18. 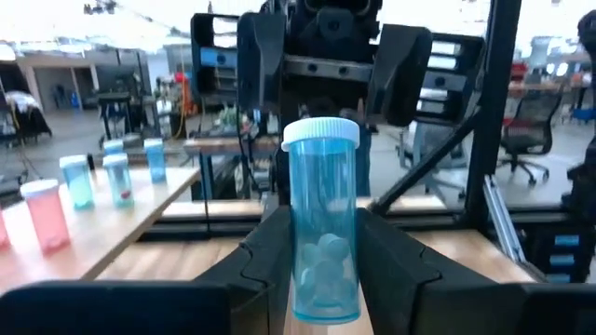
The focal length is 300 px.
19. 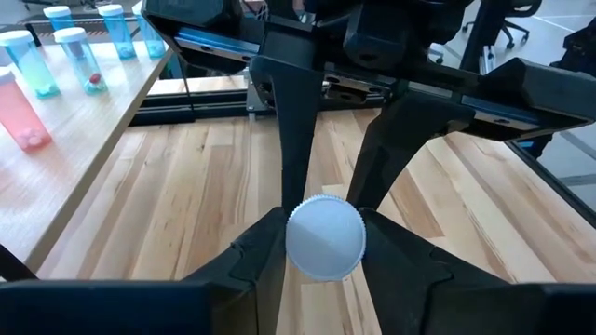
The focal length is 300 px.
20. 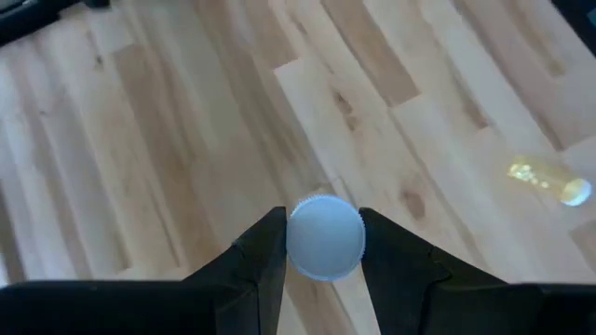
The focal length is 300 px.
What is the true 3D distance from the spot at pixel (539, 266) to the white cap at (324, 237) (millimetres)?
301
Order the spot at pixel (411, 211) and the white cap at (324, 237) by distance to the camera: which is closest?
white cap at (324, 237)
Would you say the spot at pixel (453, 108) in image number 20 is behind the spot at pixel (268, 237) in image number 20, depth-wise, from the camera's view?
Yes
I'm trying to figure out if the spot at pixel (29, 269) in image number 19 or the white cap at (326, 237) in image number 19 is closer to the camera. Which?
white cap at (326, 237) in image number 19
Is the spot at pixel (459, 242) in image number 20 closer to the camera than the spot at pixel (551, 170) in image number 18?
Yes
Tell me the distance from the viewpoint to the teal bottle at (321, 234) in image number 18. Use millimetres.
95
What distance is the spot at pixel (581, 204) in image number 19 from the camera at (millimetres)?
387
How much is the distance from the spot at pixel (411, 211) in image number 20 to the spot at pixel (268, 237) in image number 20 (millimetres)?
256
